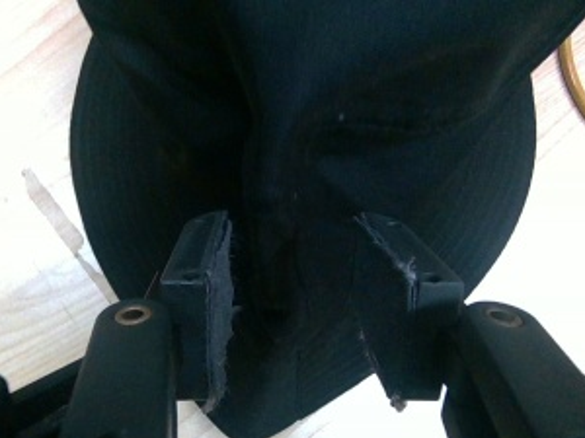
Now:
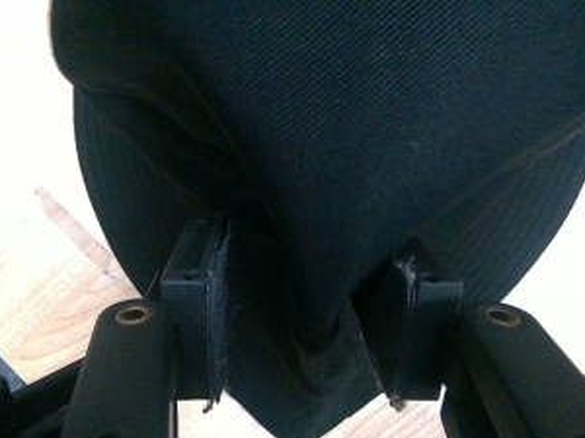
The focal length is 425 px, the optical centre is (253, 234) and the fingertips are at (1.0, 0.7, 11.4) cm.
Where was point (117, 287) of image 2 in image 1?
[86, 271]
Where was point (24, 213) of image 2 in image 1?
[7, 192]
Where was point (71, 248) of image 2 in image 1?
[47, 229]
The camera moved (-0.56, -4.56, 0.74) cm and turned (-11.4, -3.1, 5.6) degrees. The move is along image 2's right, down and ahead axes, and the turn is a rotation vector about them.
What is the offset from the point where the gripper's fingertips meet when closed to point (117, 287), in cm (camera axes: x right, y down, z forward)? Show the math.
Match in image 1: (86, 271)
Lens distortion: small
With the camera's turn undone = (86, 271) rotated by (11.4, 3.1, -5.6) degrees = (112, 201)
Parallax in y = 201 − 287 = -86 px
Pixels from centre = 201 − 234 = -33 px
Depth = (focal length × move down − pixels from centre × move ahead) ÷ parallax = (425 × (-4.56) − (-33) × 0.74) ÷ (-86) = (-1938 − (-24.42)) ÷ (-86) = -1913.58 ÷ (-86) = 22.3 cm
Right of the camera = (x − centre x) × depth ÷ focal length = (117 − 253) × 22.3 ÷ 425 = -7.1 cm
Down from the camera = (y − centre y) × depth ÷ focal length = (287 − 234) × 22.3 ÷ 425 = 2.8 cm
From the fingertips = (right, down, depth) − fingertips = (-7.1, 2.8, 22.3) − (1.0, 0.7, 11.4) = (-8.1, 2.1, 10.9) cm
Between the fingers? no
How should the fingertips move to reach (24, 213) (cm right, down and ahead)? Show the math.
Match in image 1: (7, 192)
Lens distortion: small
With the camera's turn undone = (7, 192) rotated by (11.4, 3.1, -5.6) degrees = (22, 130)
Parallax in y = 130 − 213 = -83 px
Pixels from centre = 130 − 234 = -104 px
Depth = (focal length × move down − pixels from centre × move ahead) ÷ parallax = (425 × (-4.56) − (-104) × 0.74) ÷ (-83) = (-1938 − (-76.96)) ÷ (-83) = -1861.04 ÷ (-83) = 22.4 cm
Right of the camera = (x − centre x) × depth ÷ focal length = (24 − 253) × 22.4 ÷ 425 = -12.1 cm
Down from the camera = (y − centre y) × depth ÷ focal length = (213 − 234) × 22.4 ÷ 425 = -1.1 cm
From the fingertips = (right, down, depth) − fingertips = (-12.1, -1.1, 22.4) − (1.0, 0.7, 11.4) = (-13.1, -1.8, 11.0) cm
Between the fingers? no
